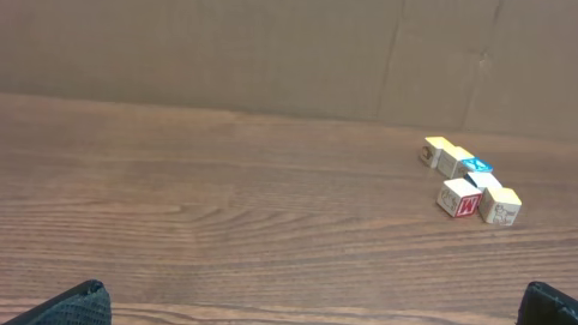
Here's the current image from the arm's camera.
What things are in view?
A cluster of small blocks, a wooden surface, a brown cardboard-like backdrop and two dark gripper tips are in view.
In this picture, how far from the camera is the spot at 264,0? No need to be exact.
The camera is separated from the spot at 264,0 by 55 centimetres.
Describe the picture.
A few small, light-coloured blocks sit together on the right of a brown wood-grain surface, with a plain brown backdrop behind and dark gripper tips at the bottom corners.
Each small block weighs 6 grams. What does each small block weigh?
Each small block weighs 6 grams.
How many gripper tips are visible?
Two gripper tips.
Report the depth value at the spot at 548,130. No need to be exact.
Measured from the camera, the spot at 548,130 is 64 centimetres away.
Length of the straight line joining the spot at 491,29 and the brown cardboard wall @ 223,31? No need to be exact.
The estimated distance from the brown cardboard wall @ 223,31 to the spot at 491,29 is 39 centimetres.
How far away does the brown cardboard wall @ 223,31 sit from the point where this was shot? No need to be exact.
From the lens, the brown cardboard wall @ 223,31 is about 57 centimetres away.
